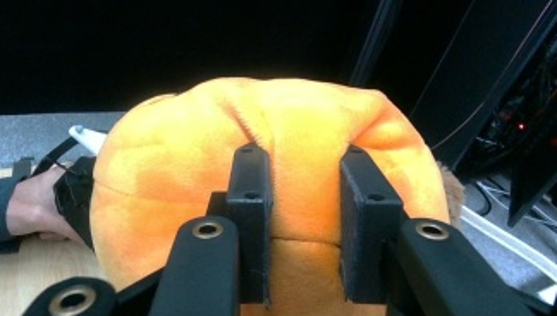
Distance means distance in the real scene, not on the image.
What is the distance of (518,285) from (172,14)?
1580 mm

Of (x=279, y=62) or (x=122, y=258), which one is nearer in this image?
(x=122, y=258)

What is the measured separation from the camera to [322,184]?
0.103 meters

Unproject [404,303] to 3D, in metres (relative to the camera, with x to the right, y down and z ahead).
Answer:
(0.024, 0.028, 0.073)

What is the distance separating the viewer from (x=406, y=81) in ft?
4.807

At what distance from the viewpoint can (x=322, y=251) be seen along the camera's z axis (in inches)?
3.87

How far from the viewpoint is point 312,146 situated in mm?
107

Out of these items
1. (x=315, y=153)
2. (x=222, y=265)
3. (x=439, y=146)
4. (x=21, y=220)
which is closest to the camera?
(x=222, y=265)

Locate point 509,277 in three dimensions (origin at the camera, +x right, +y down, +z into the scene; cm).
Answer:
(86.8, 45.0, 144.3)

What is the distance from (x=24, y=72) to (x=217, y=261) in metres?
1.417

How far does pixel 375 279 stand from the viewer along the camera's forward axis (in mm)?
83

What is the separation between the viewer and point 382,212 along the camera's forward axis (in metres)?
0.078

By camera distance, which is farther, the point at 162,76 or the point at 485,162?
the point at 485,162

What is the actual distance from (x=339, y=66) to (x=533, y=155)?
1.039 meters

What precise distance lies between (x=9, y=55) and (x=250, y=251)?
138.3cm

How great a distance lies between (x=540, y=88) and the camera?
1.736m

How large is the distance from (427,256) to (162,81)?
4.720 ft

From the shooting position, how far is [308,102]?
0.383 ft

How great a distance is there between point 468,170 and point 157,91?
141.0 centimetres

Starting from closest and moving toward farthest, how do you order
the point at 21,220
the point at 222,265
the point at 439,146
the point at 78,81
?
the point at 222,265 → the point at 21,220 → the point at 78,81 → the point at 439,146

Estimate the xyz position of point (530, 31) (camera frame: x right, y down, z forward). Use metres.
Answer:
(0.784, -0.394, 1.193)

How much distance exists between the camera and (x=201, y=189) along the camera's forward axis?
4.35 inches

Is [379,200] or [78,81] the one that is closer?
[379,200]
